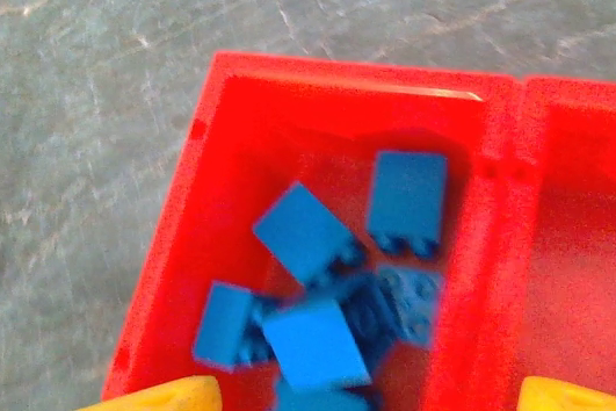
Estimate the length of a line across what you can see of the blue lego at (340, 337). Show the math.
Physical size ≈ 5.1 cm
Edges: (280, 366), (395, 312)
Apparent size = √((395 − 280)² + (366 − 312)²) = 127 px
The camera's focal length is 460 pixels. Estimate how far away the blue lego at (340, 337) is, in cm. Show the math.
Distance = focal length × physical size ÷ apparent size = 460 × 5.1 ÷ 127 = 18.5 cm
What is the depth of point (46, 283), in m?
0.273
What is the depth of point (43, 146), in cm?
30.0
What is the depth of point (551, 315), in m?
0.201
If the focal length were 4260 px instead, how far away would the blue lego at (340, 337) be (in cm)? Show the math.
Distance = focal length × physical size ÷ apparent size = 4260 × 5.1 ÷ 127 = 171.1 cm
